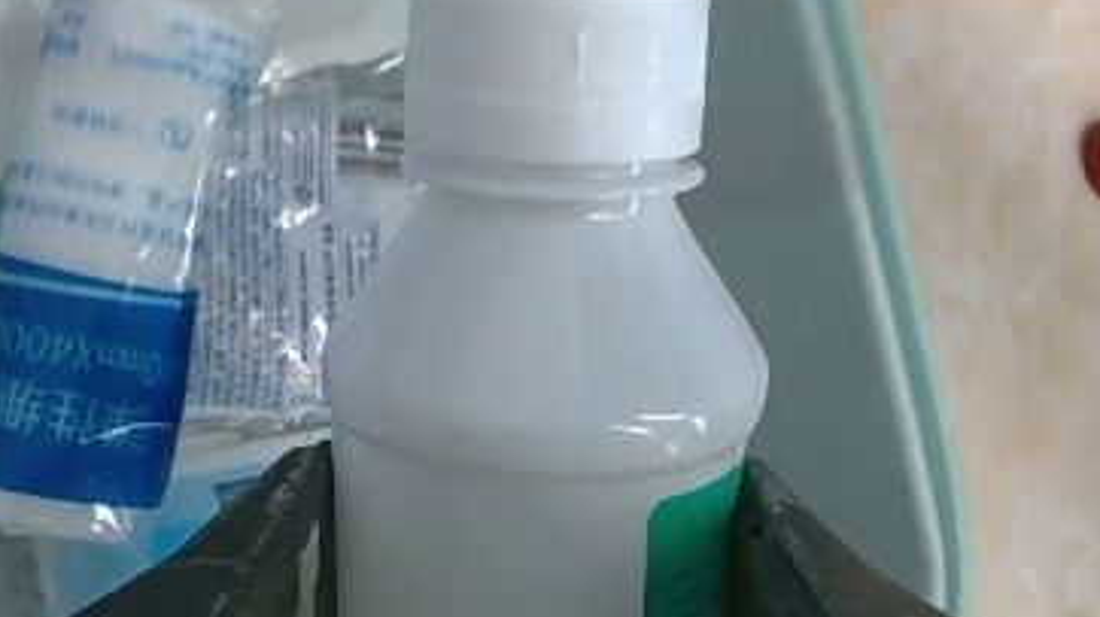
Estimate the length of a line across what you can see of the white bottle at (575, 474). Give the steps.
Real size: about 3.8 cm
Edges: (335, 474), (736, 474)
Size in the image = 736 - 335 = 401 px
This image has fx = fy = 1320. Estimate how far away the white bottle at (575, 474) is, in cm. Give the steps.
Distance from the camera = focal length * real size / size in the image = 1320 * 3.8 / 401 = 12.5 cm
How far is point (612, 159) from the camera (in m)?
0.12
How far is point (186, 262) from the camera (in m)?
0.20
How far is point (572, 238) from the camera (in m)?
0.12
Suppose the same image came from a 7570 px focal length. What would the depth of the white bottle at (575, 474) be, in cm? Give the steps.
Distance from the camera = focal length * real size / size in the image = 7570 * 3.8 / 401 = 71.7 cm
